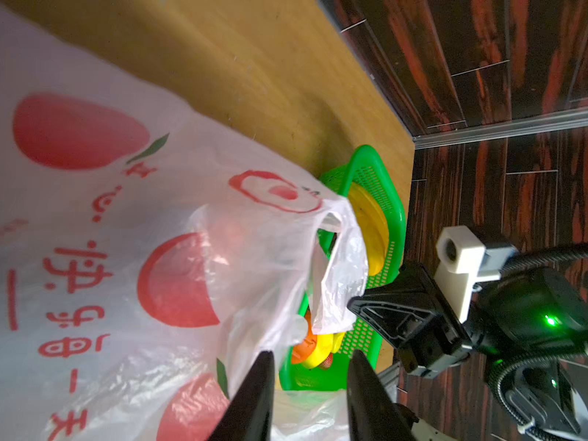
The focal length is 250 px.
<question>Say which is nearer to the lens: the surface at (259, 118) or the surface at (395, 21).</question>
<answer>The surface at (259, 118) is closer.</answer>
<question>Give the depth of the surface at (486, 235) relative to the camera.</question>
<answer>Depth: 20.5 centimeters.</answer>
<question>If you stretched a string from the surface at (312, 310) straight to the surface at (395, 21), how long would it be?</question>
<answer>About 54.0 centimeters, straight-line.</answer>
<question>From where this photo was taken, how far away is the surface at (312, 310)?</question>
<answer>24.8 centimeters from the camera.</answer>
